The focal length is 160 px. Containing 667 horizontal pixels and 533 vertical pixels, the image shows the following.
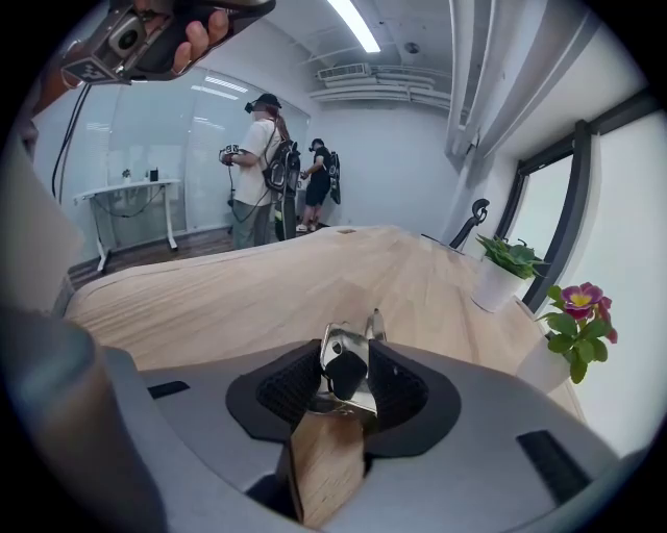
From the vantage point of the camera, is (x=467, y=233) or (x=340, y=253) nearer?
(x=340, y=253)

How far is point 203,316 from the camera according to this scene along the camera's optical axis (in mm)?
124

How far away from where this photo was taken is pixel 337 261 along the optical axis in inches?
12.32

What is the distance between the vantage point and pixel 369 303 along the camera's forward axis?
212 mm

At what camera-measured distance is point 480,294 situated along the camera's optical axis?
0.27m

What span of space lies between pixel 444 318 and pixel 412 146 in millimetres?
2986

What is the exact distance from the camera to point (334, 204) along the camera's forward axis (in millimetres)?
3181

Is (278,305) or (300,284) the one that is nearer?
(278,305)

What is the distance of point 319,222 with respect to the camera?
3.50 meters

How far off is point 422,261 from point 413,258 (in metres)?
0.03

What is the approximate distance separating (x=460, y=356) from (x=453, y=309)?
11.6cm

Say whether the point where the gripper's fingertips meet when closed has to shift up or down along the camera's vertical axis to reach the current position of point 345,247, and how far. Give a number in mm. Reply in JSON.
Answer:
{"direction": "up", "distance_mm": 98}

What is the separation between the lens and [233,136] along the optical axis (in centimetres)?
175.5

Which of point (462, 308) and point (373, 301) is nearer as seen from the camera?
point (373, 301)

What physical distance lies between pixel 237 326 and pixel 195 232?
8.832 ft

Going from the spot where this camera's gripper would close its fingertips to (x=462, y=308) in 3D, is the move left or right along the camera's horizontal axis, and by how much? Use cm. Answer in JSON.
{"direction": "right", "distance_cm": 24.4}

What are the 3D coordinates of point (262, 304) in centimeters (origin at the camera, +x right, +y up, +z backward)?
(-8.5, -4.5, -16.4)

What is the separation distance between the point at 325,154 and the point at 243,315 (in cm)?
291.5

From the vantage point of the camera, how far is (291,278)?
22.4 centimetres

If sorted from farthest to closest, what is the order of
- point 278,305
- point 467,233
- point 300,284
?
point 467,233 > point 300,284 > point 278,305

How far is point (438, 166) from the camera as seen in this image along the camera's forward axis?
6.619ft

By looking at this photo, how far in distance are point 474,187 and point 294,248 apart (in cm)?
249.7

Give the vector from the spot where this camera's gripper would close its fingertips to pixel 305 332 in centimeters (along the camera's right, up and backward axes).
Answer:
(-2.5, -1.4, -4.0)

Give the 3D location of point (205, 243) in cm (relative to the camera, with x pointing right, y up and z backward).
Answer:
(-170.8, 27.9, -167.2)

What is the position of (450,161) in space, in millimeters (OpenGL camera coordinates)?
(1765, 1617, -1895)

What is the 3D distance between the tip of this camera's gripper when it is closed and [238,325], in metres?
0.09

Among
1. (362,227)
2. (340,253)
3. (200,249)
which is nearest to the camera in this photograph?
(340,253)
